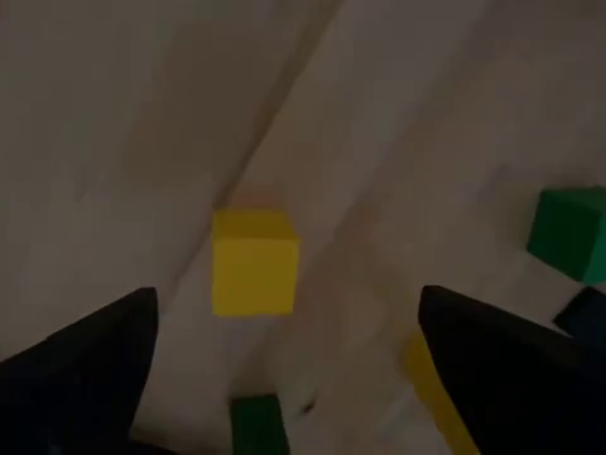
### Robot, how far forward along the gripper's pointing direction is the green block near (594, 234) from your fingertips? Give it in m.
0.048 meters.

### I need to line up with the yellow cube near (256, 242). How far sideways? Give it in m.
0.010 meters left.

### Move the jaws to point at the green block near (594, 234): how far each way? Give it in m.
0.119 meters right, 0.002 meters up.

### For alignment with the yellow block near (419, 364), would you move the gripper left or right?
Right.

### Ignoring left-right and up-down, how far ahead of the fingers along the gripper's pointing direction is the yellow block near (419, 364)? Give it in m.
0.063 meters.

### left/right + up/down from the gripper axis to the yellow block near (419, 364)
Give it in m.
0.067 meters right, 0.069 meters down.

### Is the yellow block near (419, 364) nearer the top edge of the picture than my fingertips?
No.

